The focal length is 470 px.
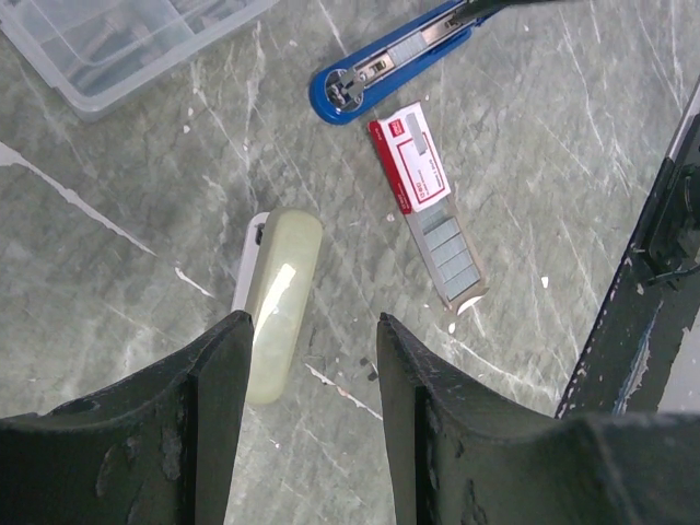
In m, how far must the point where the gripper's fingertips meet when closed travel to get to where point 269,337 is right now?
0.098

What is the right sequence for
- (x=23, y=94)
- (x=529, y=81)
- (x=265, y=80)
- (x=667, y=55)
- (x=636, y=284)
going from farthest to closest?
(x=667, y=55)
(x=636, y=284)
(x=529, y=81)
(x=265, y=80)
(x=23, y=94)

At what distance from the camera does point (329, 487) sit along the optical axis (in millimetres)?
300

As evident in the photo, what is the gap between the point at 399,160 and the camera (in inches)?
12.43

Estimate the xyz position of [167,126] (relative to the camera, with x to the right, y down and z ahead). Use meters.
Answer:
(-0.104, -0.077, 0.264)

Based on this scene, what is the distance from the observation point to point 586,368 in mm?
421

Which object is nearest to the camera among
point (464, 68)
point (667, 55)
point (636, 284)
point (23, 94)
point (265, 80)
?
point (23, 94)

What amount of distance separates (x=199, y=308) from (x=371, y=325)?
4.53 inches

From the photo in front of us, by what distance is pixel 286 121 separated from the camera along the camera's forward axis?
299 mm

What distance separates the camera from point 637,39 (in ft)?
1.598

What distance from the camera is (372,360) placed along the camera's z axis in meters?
0.319

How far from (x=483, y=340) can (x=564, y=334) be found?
9.3cm

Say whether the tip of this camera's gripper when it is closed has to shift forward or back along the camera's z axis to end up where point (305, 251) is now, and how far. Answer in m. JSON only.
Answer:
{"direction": "forward", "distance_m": 0.094}

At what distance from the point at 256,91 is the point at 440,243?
163mm

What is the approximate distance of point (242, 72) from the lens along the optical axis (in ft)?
0.942

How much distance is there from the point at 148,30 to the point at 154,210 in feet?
0.310

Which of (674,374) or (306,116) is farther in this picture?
(674,374)

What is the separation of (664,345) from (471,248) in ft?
0.849

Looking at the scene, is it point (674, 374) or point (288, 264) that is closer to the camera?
point (288, 264)

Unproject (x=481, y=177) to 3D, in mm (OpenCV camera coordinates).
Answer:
(103, -67, 376)

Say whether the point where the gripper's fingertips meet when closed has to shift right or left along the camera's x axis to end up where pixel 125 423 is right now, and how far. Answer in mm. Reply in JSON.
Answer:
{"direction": "left", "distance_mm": 19}

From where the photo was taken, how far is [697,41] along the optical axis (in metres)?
0.544

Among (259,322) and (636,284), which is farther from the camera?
(636,284)

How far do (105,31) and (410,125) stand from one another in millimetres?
187

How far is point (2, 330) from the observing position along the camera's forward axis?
0.222 m

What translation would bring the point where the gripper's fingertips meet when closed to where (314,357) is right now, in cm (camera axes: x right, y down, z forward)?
(-1.1, 4.2, 15.1)

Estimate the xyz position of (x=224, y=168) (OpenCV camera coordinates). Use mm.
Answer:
(-75, -55, 278)
